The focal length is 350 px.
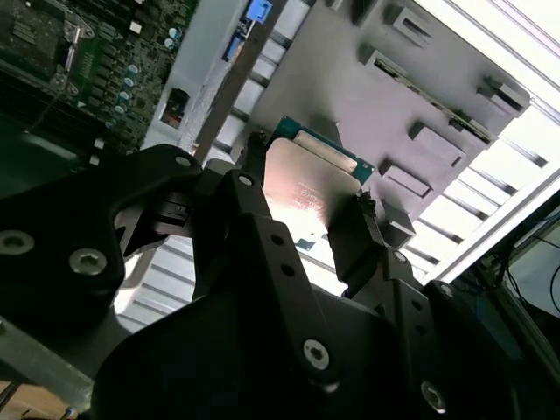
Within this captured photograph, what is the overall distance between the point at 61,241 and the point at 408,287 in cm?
8.6

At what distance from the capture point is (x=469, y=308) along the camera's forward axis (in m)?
0.104

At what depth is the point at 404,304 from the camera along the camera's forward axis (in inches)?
3.53

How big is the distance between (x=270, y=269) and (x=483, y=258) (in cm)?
162.6

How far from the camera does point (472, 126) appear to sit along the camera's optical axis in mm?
311

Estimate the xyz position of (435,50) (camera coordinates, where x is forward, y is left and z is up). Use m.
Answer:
(0.303, -0.138, 0.139)

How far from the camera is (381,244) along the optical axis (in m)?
0.125

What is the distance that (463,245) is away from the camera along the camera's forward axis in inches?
16.65

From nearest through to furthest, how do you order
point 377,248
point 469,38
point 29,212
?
point 29,212, point 377,248, point 469,38

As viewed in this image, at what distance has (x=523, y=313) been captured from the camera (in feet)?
3.766

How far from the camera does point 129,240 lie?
0.093m

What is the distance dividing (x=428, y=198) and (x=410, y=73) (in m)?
0.137

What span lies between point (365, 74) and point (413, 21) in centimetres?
5.8

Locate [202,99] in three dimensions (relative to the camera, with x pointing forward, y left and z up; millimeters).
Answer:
(184, 40, 58)

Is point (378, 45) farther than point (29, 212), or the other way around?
point (378, 45)

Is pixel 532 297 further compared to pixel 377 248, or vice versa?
pixel 532 297

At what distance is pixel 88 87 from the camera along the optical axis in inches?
12.44

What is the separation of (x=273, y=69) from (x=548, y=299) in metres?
1.673

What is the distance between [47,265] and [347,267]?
99 millimetres

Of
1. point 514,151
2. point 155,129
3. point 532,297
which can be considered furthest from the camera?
point 532,297

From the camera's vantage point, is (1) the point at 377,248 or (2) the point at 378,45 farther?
(2) the point at 378,45

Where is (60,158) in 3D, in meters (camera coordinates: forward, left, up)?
(0.341, 0.216, 0.049)

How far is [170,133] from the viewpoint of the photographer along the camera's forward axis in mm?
180
